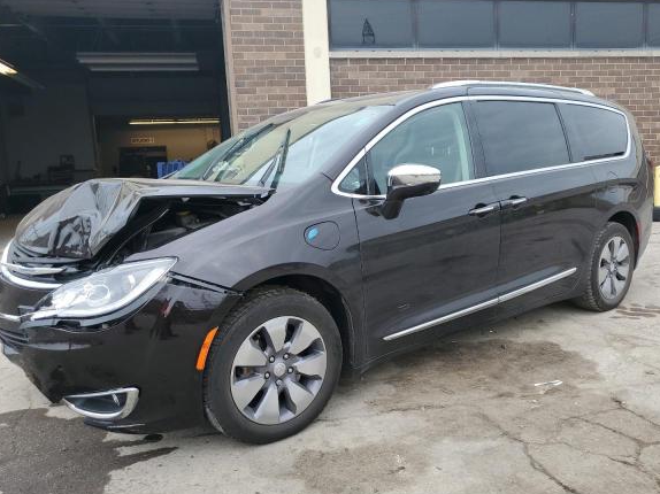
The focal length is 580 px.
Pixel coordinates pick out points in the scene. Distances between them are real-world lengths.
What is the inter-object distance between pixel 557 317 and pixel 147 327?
3.42 m

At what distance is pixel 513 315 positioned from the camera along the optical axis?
3.97 meters

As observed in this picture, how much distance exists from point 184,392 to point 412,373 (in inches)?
63.3

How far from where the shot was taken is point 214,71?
1840cm

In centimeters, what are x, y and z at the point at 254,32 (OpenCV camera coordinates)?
(-113, -323, 888)

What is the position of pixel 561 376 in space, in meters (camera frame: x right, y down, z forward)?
(1.44, 0.80, 3.59)

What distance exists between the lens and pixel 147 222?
2.87 meters

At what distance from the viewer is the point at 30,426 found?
10.8 feet

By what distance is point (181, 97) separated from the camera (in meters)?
20.7

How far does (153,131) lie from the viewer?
76.1ft

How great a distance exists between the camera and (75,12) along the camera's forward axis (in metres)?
11.7

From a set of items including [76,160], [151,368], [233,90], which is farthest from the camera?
[76,160]

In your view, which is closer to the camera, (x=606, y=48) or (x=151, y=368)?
(x=151, y=368)

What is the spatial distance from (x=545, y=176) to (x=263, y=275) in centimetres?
230

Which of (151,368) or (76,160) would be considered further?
(76,160)

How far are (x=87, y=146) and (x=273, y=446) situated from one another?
1946 centimetres

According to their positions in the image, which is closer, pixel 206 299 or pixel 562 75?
pixel 206 299

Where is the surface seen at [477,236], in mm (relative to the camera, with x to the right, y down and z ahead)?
(904, -67, 3560)

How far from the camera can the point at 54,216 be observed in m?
3.21

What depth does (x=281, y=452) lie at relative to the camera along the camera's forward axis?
111 inches

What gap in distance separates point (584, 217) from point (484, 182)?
1.14 m

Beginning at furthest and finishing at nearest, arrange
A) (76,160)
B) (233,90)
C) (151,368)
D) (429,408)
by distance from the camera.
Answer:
(76,160) > (233,90) > (429,408) > (151,368)

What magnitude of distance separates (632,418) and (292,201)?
6.87ft
